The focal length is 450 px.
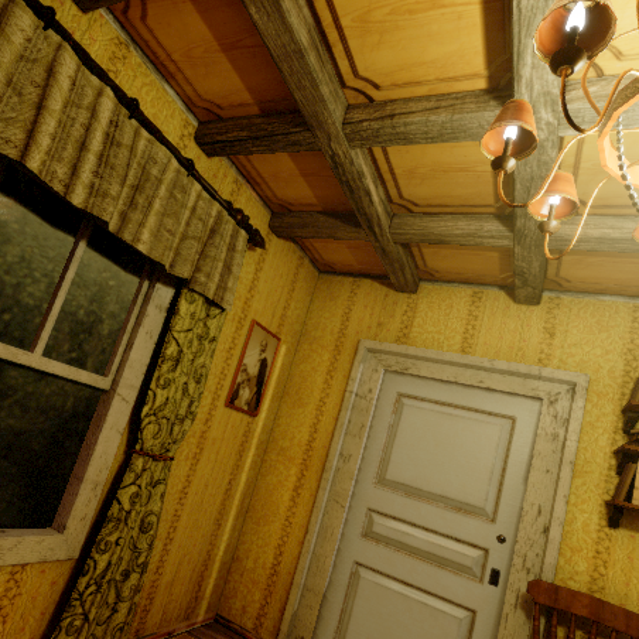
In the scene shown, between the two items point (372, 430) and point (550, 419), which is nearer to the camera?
point (550, 419)

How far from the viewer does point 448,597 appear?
276 centimetres

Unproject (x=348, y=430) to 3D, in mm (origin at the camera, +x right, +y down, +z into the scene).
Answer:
(210, 850, 3367)

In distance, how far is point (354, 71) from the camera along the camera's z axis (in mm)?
1964

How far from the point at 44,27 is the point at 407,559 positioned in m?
3.30

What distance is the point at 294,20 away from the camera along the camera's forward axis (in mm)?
1688

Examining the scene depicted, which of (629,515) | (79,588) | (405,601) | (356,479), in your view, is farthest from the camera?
(356,479)

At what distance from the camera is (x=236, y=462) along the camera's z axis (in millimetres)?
3213

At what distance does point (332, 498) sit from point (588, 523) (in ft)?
5.20

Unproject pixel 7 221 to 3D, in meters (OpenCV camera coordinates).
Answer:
(-1.24, -0.38, 1.77)

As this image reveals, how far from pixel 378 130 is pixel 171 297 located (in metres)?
1.31

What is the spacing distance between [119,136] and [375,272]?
7.42ft

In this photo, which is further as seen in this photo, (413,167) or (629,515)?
(629,515)

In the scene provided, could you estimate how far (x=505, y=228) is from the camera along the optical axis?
2.56m

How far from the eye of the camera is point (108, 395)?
2206 millimetres

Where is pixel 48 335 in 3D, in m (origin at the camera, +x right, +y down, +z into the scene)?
(-1.19, 0.08, 1.91)

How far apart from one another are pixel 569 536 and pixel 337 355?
1.93m

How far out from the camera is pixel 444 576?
2.82 metres

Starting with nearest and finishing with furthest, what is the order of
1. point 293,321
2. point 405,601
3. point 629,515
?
point 629,515 → point 405,601 → point 293,321

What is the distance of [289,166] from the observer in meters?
2.69

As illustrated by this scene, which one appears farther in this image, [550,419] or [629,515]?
[550,419]

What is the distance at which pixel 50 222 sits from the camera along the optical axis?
192 cm

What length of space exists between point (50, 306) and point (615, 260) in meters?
2.97
